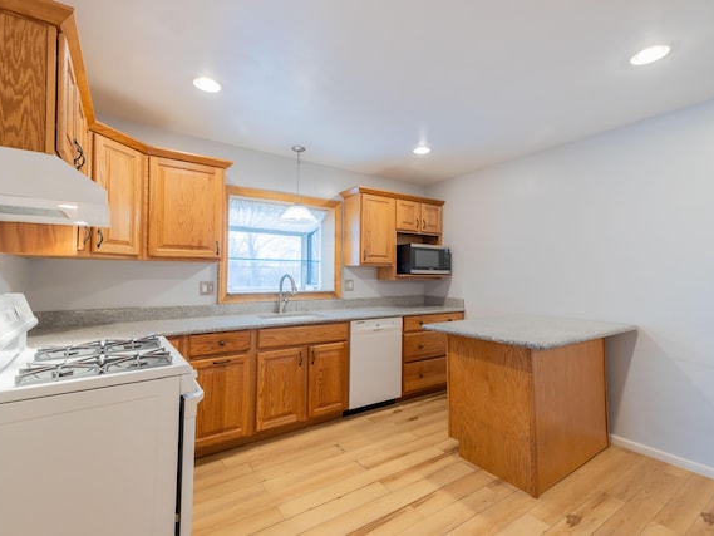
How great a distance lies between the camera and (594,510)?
1.85 meters

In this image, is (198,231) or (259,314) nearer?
(198,231)

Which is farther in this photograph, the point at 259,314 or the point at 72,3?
the point at 259,314

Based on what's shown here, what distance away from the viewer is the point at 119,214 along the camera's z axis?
209 cm

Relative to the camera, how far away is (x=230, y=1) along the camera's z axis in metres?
1.38

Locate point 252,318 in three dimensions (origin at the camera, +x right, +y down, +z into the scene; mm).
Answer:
(-880, 420, 2774)

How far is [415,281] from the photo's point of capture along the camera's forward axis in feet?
13.6

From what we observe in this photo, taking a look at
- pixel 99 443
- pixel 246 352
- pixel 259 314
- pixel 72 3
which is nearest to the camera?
pixel 99 443

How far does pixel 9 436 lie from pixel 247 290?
6.81ft

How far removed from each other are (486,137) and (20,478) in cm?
325

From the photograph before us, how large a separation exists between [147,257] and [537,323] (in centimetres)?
288

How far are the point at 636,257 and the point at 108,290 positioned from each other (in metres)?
3.84

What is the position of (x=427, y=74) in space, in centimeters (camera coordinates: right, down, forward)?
(39, -110, 193)

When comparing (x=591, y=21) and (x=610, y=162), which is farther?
(x=610, y=162)

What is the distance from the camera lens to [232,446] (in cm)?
240

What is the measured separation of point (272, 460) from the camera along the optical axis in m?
2.26

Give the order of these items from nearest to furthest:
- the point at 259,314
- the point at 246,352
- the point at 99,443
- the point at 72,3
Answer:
the point at 99,443 < the point at 72,3 < the point at 246,352 < the point at 259,314

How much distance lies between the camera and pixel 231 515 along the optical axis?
174 centimetres

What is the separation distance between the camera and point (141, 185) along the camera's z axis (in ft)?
7.35

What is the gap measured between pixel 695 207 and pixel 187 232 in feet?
11.3

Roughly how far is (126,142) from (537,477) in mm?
3219

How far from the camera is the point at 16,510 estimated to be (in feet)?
3.30

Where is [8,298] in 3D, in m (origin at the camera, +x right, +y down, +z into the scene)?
(-1.43, 0.12, 1.32)
